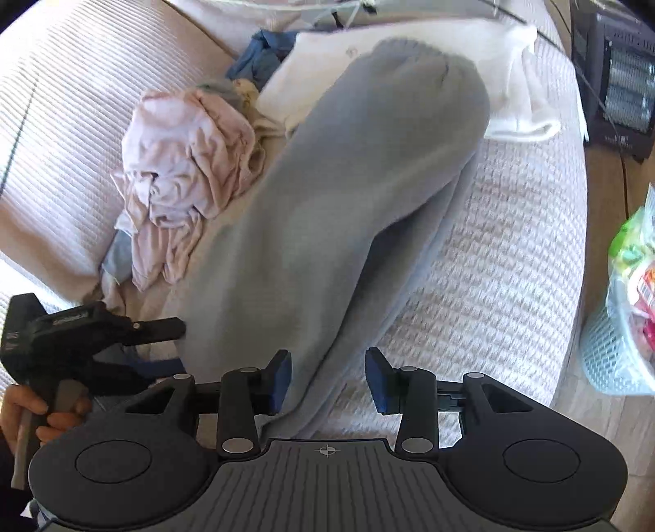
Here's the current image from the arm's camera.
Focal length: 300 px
Q: Measure the straight-line distance from the crumpled pink garment at [184, 164] to the ribbed cream sofa cover at [491, 266]. Tell me briefly.
A: 0.336 m or so.
Q: How far does the camera sit from the crumpled pink garment at [184, 164]? Tell me briefly.
A: It's 0.315 m away.
Q: What depth does the camera see the ribbed cream sofa cover at [491, 266] at? Tell me briefly.
A: Depth: 0.184 m.
Q: Check whether the distance from the camera to the surface at [356, 384] is below 0.12 m. (Y/N)
A: N
Q: Given the surface at [451, 402] and the surface at [170, 230], return the one closer to the camera. Tell me briefly.
A: It's the surface at [451, 402].
Q: The surface at [107, 160] is how far from the surface at [170, 230]? Tell me briefly.
A: I get 0.203 m.
Q: For the log: distance between the surface at [477, 255] and the surface at [500, 393]? Tell me briefly.
A: Roughly 0.135 m.
